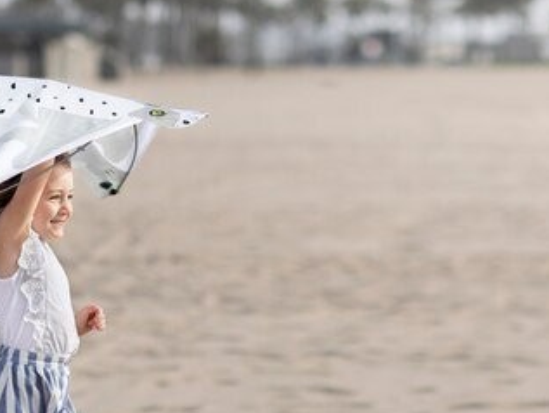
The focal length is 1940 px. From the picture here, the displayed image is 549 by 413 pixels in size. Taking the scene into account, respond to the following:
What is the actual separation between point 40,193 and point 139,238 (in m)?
11.5

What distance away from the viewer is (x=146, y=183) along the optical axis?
70.9 feet

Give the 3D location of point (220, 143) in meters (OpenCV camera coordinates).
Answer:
(-0.82, -0.96, 29.51)

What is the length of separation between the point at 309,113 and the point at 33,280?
35065 mm

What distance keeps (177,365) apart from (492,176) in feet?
43.5

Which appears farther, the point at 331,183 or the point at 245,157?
the point at 245,157

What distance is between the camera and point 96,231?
1634 centimetres

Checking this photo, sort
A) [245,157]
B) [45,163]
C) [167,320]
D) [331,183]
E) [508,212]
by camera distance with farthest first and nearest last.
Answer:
[245,157] > [331,183] > [508,212] > [167,320] > [45,163]

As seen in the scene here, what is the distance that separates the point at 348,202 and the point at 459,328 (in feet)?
27.3

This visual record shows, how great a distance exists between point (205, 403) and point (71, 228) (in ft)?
27.2

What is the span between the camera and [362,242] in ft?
51.0

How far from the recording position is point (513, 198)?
19384 millimetres

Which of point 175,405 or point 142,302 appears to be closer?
point 175,405

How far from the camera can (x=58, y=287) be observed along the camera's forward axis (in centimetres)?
436

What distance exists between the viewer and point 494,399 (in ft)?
28.0

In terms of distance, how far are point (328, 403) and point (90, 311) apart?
408 cm

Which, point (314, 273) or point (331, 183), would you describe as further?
point (331, 183)

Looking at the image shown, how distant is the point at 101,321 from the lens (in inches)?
175

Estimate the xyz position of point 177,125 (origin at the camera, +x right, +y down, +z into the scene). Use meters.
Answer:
(-0.22, -0.18, 4.37)

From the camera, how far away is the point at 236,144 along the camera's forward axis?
2889cm

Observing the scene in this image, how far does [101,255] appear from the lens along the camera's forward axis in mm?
14484

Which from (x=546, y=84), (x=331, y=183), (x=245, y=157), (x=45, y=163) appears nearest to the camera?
(x=45, y=163)

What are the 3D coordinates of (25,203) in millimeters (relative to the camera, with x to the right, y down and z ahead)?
(-544, -6, 4246)
